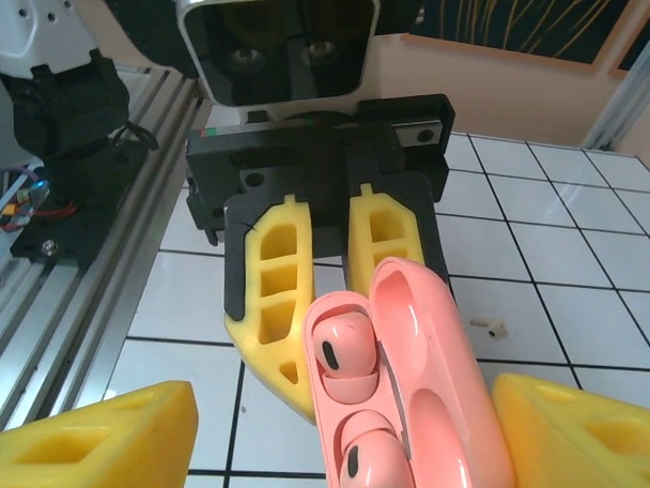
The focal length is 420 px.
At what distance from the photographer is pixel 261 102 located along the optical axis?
12.0 centimetres

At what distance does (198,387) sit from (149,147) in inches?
12.47

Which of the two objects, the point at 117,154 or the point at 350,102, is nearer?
the point at 350,102

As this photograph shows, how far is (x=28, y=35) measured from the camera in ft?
1.027

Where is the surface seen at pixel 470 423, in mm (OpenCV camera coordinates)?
(27, 33, 78)

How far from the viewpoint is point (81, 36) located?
1.131 feet

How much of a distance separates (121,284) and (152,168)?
0.174 meters

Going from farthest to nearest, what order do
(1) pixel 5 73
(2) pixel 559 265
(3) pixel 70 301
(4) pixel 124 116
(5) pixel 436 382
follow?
(2) pixel 559 265 > (4) pixel 124 116 > (3) pixel 70 301 > (1) pixel 5 73 > (5) pixel 436 382

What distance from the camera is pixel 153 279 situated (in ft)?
1.295

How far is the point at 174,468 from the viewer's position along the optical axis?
0.275 ft

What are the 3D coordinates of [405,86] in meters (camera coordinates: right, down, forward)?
(0.134, -0.261, 0.694)

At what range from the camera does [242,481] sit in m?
0.288

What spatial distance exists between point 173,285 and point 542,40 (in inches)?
25.53

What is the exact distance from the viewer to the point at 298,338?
0.118 metres

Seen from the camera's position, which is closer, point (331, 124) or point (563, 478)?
point (563, 478)

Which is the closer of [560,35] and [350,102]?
[350,102]

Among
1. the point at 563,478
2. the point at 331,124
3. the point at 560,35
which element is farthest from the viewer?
the point at 560,35

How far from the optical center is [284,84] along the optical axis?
0.113 m

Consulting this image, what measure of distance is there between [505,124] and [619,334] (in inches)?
17.39

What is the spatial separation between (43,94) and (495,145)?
23.31 inches

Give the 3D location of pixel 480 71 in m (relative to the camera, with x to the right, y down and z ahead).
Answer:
(0.253, -0.281, 0.679)

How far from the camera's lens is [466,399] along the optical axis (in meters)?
0.080

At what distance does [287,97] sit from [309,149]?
0.89 inches
